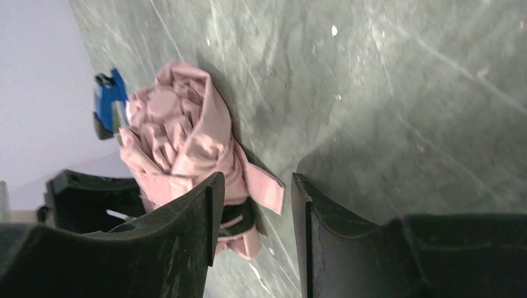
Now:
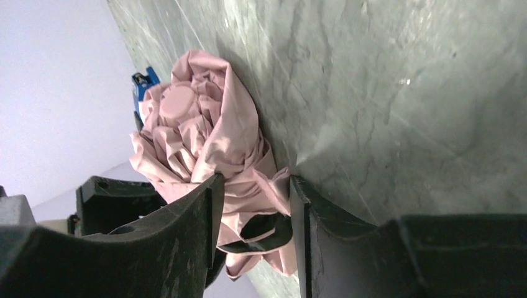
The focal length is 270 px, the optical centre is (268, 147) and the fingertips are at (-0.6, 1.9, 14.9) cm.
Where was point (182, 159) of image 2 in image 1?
[165, 153]
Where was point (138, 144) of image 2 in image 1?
[129, 137]
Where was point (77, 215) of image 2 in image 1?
[48, 206]
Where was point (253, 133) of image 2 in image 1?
[226, 132]
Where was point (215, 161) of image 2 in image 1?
[195, 155]
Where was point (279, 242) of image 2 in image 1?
[244, 228]
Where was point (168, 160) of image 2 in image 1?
[153, 152]
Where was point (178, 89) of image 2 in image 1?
[162, 92]
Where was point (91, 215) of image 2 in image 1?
[64, 206]
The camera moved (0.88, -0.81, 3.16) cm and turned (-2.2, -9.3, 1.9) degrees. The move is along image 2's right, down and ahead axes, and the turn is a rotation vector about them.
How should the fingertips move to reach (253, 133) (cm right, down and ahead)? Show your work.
Same point in image 1: (226, 132)
Lens distortion: small
With the camera's turn undone = (226, 132) rotated by (2.2, 9.3, -1.9) degrees = (269, 122)
Shift in x = 269 - 253 = 16 px
Pixels from centre = 269 - 268 = 1 px
Depth = (focal length * move right - pixels from centre * move ahead) / shift = (270 * 0.88 - 1 * 3.16) / 16 = (237.6 - 3.16) / 16 = 234.44 / 16 = 14.7 cm
Right of the camera = (x - centre x) * depth / focal length = (253 - 268) * 14.7 / 270 = -0.8 cm
Down from the camera = (y - centre y) * depth / focal length = (133 - 147) * 14.7 / 270 = -0.8 cm
From the fingertips = (right, down, depth) - fingertips = (-0.8, -0.8, 14.7) - (-0.6, 1.9, 14.9) = (-0.2, -2.7, -0.2) cm
If I closed now, would that point be between the fingertips? no
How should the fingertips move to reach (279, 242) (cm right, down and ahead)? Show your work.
Same point in image 1: (244, 228)
Lens distortion: small
With the camera's turn undone = (244, 228) rotated by (2.2, 9.3, -1.9) degrees = (290, 217)
Shift in y = 217 - 242 = -25 px
Pixels from centre = 217 - 147 = 70 px
Depth = (focal length * move down - pixels from centre * move ahead) / shift = (270 * (-0.81) - 70 * 3.16) / (-25) = (-218.7 - 221.2) / (-25) = -439.9 / (-25) = 17.6 cm
Right of the camera = (x - centre x) * depth / focal length = (279 - 268) * 17.6 / 270 = 0.7 cm
Down from the camera = (y - centre y) * depth / focal length = (242 - 147) * 17.6 / 270 = 6.2 cm
From the fingertips = (right, down, depth) - fingertips = (0.7, 6.2, 17.6) - (-0.6, 1.9, 14.9) = (1.3, 4.3, 2.7) cm
If I closed now, would that point be between the fingertips? no
